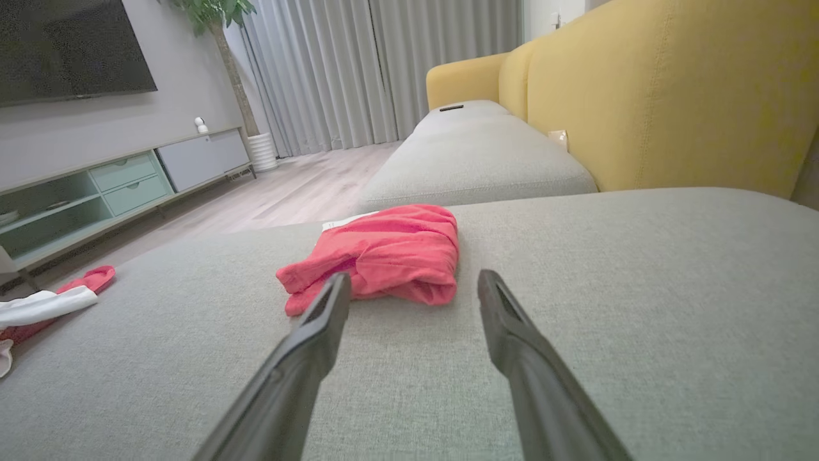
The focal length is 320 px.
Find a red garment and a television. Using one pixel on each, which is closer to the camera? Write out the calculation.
Red garment: pixel (393, 247), depth ≈ 25.3 cm
Television: pixel (72, 58), depth ≈ 184.2 cm
Comparison: 25.3 < 184.2
Closer to the camera: red garment
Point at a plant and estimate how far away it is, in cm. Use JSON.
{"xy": [206, 21], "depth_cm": 283.3}
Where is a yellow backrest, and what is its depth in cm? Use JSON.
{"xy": [675, 80], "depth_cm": 49.1}
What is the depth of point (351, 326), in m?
0.267
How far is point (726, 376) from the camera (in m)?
0.180
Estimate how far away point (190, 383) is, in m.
0.248
